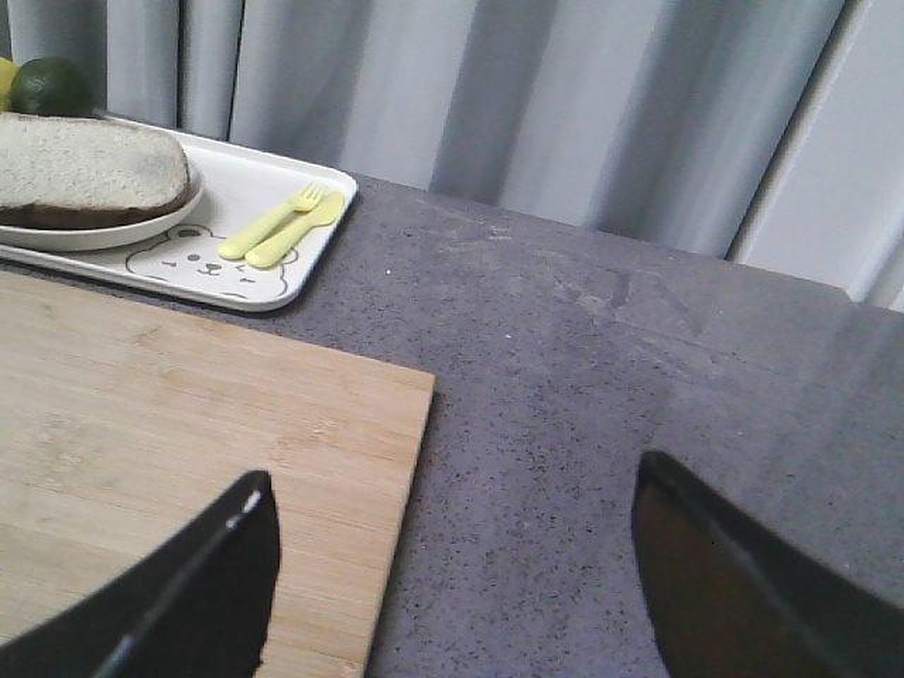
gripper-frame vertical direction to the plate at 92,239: down
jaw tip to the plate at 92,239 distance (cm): 44.8
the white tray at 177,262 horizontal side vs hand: left
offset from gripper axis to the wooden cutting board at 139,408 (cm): left: 16.5, down: 9.9
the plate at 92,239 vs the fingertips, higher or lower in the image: higher
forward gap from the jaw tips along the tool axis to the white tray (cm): 39.5
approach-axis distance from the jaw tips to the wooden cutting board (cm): 22.6
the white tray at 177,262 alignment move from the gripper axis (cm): left: 20.4, down: 6.7
